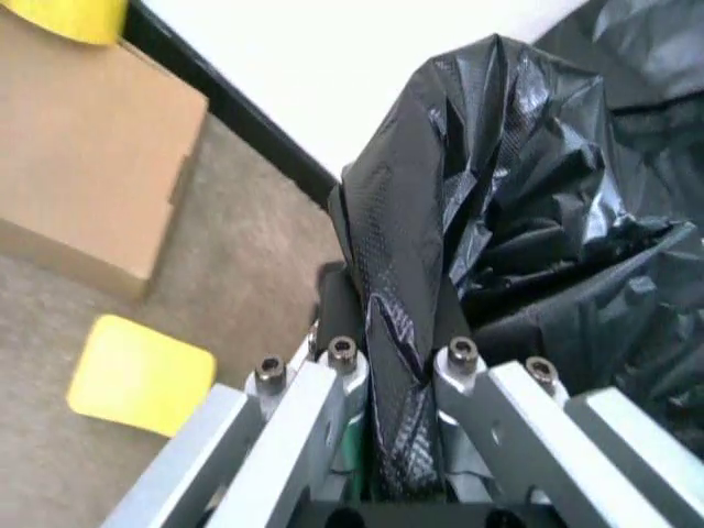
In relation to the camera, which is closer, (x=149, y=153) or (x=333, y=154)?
(x=149, y=153)

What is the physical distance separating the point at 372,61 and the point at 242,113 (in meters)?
0.184

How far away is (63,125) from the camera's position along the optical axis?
315 millimetres

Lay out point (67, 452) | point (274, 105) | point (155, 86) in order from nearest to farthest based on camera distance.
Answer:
point (67, 452) → point (155, 86) → point (274, 105)

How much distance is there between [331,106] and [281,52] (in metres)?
0.071

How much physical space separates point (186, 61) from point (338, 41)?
0.627 feet

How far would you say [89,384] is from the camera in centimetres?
30.8

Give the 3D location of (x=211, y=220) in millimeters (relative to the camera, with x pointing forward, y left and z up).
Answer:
(438, 169, 42)

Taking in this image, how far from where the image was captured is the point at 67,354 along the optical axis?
0.320m

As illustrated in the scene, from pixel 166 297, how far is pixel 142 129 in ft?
0.433

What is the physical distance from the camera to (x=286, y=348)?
1.466 ft

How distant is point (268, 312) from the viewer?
0.448 metres

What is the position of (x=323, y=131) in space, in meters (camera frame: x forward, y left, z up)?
(0.447, 0.031, 0.127)

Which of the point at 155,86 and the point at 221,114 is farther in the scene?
the point at 221,114

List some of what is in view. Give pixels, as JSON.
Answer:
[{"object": "bag", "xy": [402, 331]}]

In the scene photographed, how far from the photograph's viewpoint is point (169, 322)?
379mm

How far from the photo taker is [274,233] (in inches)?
19.01

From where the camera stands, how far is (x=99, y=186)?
321mm
